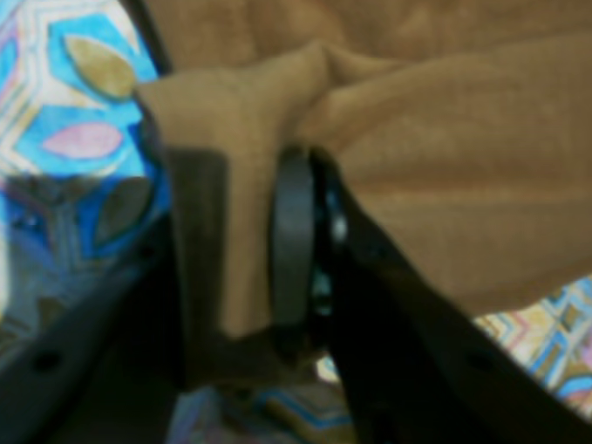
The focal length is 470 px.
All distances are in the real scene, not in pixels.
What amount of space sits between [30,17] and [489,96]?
4.18 inches

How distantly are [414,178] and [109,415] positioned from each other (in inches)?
3.28

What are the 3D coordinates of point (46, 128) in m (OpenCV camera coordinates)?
(-0.055, -0.021, 0.102)

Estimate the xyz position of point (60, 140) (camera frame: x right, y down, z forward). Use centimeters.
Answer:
(-5.3, -1.8, 10.3)

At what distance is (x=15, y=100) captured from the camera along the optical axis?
0.326 ft

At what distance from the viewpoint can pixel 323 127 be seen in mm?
104

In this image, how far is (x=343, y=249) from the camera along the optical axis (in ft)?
0.298

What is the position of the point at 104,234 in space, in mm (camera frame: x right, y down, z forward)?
(-45, 3, 109)

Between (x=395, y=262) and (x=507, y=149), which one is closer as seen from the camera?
(x=395, y=262)

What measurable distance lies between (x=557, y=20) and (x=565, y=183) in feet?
0.139

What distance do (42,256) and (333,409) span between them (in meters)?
0.085

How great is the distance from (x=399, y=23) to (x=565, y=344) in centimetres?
11.2

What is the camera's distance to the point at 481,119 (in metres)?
0.116

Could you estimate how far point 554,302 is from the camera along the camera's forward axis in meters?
0.150

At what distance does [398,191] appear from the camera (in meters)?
0.117

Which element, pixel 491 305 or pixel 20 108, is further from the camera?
pixel 491 305

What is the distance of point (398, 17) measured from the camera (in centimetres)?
11.1

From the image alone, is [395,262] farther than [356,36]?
No

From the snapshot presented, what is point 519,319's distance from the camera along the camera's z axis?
0.148m

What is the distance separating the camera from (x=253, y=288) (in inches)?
3.73
